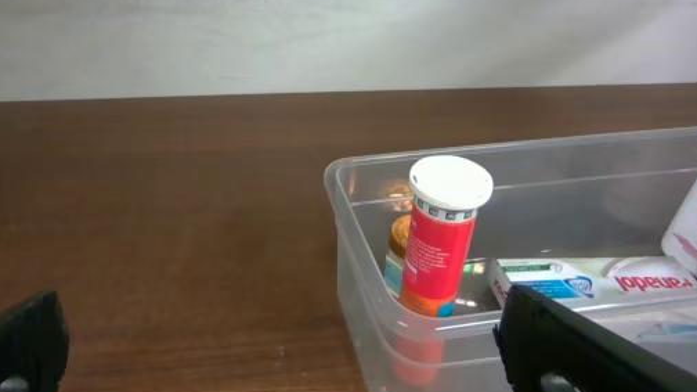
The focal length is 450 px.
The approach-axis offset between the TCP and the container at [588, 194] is two hundred seven millimetres.
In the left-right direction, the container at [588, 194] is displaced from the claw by two hundred nineteen millimetres to the right.
